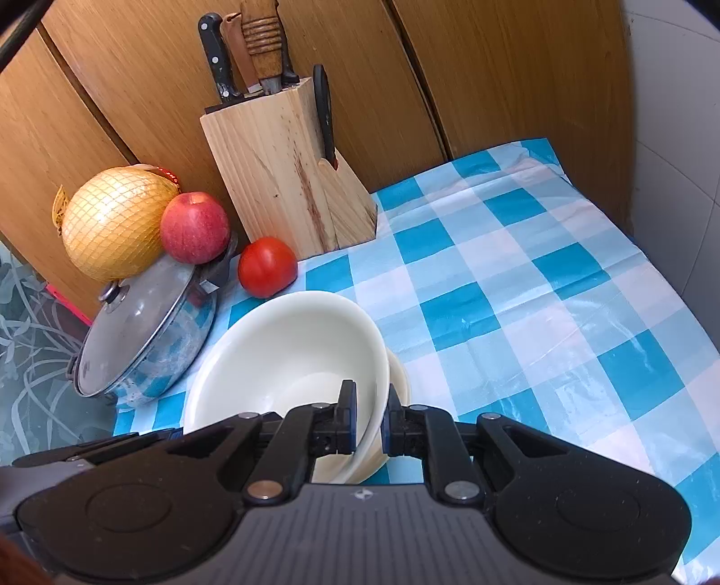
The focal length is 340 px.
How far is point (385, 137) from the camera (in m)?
0.40
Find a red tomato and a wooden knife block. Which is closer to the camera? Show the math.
Red tomato: pixel (268, 263), depth ≈ 35.7 cm
Wooden knife block: pixel (266, 143), depth ≈ 29.8 cm
Comparison: 29.8 < 35.7
Closer: wooden knife block
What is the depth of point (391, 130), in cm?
38.9
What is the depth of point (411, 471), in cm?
19.5
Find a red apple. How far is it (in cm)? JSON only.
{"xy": [193, 224], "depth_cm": 31.0}
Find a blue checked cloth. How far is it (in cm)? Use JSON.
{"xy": [511, 299], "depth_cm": 26.0}
